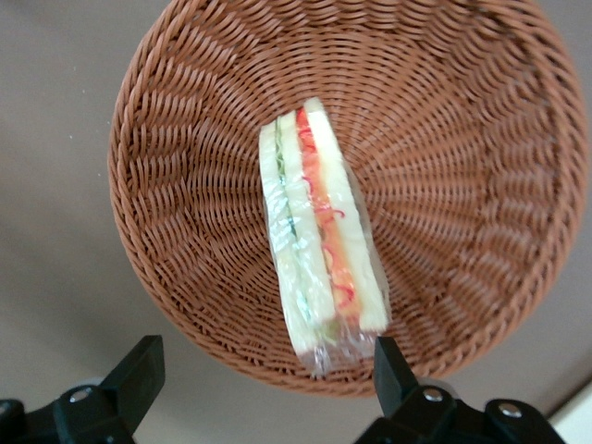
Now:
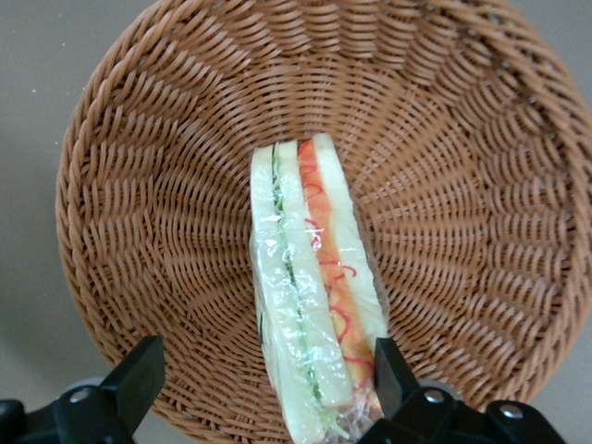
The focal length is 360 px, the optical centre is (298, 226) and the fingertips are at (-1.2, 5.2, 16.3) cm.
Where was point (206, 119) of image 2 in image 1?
[214, 116]
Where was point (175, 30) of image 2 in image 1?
[169, 47]
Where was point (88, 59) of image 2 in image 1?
[105, 96]
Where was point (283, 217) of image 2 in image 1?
[285, 179]
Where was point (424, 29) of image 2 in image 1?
out of view
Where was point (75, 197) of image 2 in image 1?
[128, 208]
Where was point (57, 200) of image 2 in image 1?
[115, 214]
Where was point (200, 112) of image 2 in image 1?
[207, 112]
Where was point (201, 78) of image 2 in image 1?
[200, 82]
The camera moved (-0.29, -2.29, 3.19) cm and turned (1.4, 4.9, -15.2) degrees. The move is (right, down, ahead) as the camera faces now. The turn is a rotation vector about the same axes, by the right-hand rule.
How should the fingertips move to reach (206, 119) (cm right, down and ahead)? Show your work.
Match in image 1: (214, 116)
Lens distortion: small
Corrected for the turn = (214, 116) rotated by (-1.4, -4.9, 15.2) degrees = (213, 101)
Disparity in y = 101 - 119 = -18 px
Pixels from centre = 101 - 226 = -125 px
Depth = (focal length × move down - pixels from centre × move ahead) / disparity = (360 × (-2.29) - (-125) × 3.19) / (-18) = (-824.4 - (-398.75)) / (-18) = -425.65 / (-18) = 23.6 cm
Right of the camera = (x - centre x) × depth / focal length = (206 - 298) × 23.6 / 360 = -6.0 cm
Down from the camera = (y - centre y) × depth / focal length = (119 - 226) × 23.6 / 360 = -7.0 cm
Offset = (right, down, depth) - fingertips = (-6.0, -7.0, 23.6) - (-1.2, 5.2, 16.3) = (-4.8, -12.2, 7.3) cm
Between the fingers? no
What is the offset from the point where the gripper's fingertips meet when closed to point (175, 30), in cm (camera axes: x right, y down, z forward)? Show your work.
Match in image 1: (169, 47)
Lens distortion: small, but the point shifts too little to triangulate reliably
Depth ≈ 18.2 cm
Right of the camera ≈ -6.3 cm
Down from the camera ≈ -10.1 cm
Offset = (right, down, depth) - fingertips = (-6.3, -10.1, 18.2) - (-1.2, 5.2, 16.3) = (-5.1, -15.3, 1.9) cm
Between the fingers? no
